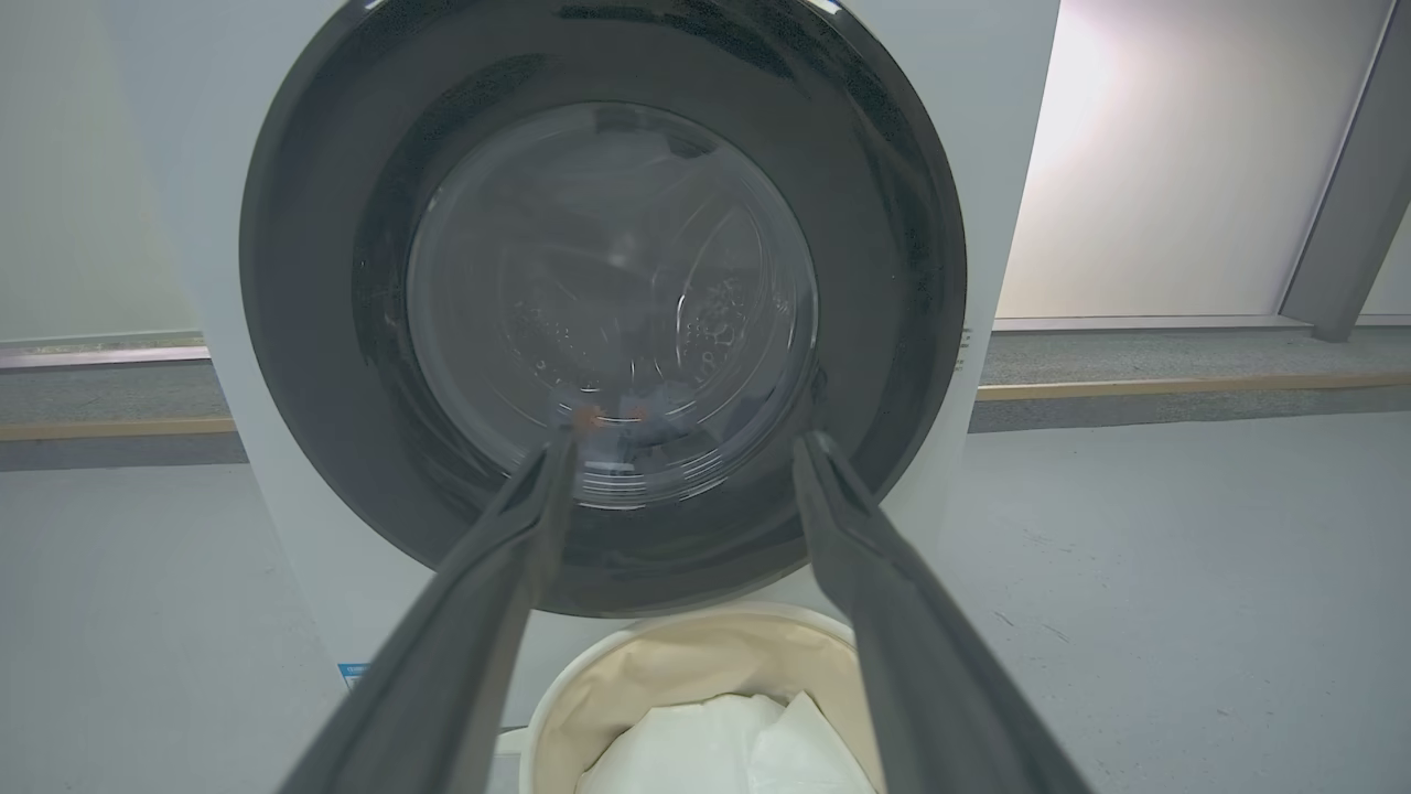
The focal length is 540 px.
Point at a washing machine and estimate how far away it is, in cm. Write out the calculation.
Pixel: (620, 218)
Opposite edges: (214, 362), (981, 362)
Apparent size = 981 - 214 = 767 px
True size ~ 58.6 cm
Depth = focal length * true size / apparent size = 540 * 58.6 / 767 = 41.3 cm
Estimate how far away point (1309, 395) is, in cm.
123.5
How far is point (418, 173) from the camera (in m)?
0.346
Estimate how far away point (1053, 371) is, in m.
1.227
